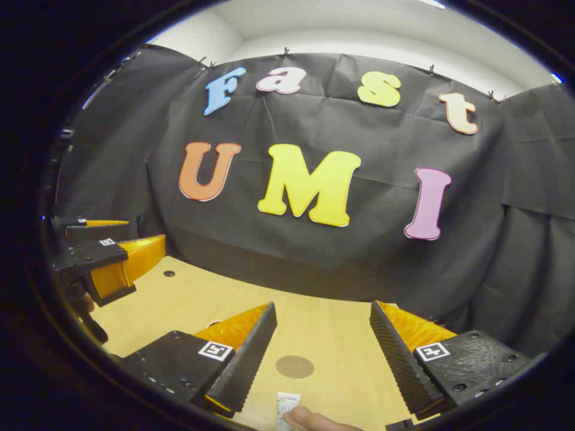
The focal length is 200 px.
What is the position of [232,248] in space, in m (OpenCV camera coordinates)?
(-0.206, 0.132, 0.676)

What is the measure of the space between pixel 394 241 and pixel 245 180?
55.0cm

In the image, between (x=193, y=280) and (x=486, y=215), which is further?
(x=193, y=280)

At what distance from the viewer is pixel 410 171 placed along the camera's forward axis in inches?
19.55

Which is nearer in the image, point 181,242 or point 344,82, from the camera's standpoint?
point 344,82

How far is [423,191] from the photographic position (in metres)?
0.498

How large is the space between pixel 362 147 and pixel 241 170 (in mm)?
400

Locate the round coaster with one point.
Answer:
(294,366)

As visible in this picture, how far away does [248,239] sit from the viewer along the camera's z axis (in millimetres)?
658

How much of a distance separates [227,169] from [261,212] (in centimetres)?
20.8

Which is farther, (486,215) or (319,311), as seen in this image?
(319,311)

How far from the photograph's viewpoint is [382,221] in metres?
0.550

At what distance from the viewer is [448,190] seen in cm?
46.8

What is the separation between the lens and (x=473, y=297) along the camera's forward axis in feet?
1.481

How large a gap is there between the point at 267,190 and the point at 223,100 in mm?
486

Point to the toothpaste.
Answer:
(287, 407)

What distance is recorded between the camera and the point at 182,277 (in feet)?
2.337

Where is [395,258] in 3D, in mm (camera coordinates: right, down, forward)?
(373, 172, 581)

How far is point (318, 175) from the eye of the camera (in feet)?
1.877
